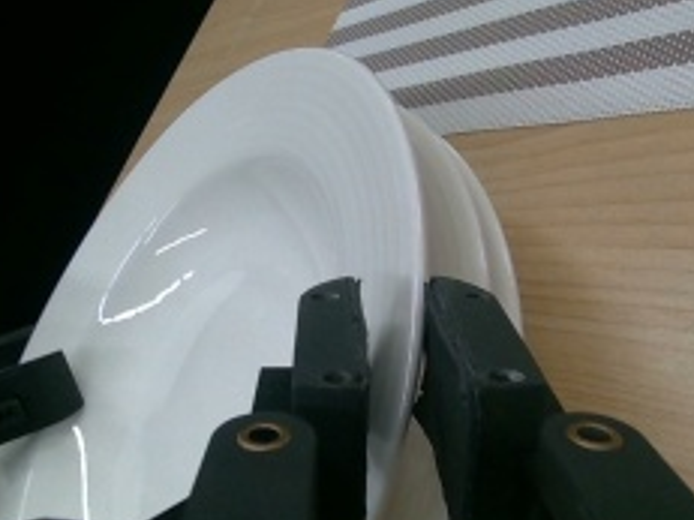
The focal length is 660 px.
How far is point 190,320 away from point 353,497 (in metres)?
0.17

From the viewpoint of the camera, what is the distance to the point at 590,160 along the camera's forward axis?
7.03 inches

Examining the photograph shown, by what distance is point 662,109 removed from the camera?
0.17 m

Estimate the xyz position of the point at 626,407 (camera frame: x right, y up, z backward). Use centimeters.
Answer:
(6.0, -3.2, -14.0)

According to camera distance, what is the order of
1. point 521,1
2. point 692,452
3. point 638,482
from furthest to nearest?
1. point 521,1
2. point 692,452
3. point 638,482

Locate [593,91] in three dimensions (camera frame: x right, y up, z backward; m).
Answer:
(0.070, 0.048, -0.189)

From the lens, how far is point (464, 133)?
219 millimetres

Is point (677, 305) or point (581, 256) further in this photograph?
point (581, 256)

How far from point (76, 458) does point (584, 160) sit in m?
0.19

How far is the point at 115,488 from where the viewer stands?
8.35 inches

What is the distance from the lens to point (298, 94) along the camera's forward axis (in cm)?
18.5

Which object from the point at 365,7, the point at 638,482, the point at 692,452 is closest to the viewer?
the point at 638,482

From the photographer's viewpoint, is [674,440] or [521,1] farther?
[521,1]

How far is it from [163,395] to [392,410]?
15.1cm

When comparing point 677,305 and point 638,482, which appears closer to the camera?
point 638,482

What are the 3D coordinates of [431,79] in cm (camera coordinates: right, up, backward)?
(3.1, 6.7, -24.6)

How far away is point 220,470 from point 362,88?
0.360 feet

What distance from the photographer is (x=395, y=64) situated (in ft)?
0.88

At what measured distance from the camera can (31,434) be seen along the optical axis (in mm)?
242

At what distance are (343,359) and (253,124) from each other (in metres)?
0.14

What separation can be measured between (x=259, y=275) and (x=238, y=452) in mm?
149

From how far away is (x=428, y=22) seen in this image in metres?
0.27

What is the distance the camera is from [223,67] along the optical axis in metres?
0.40
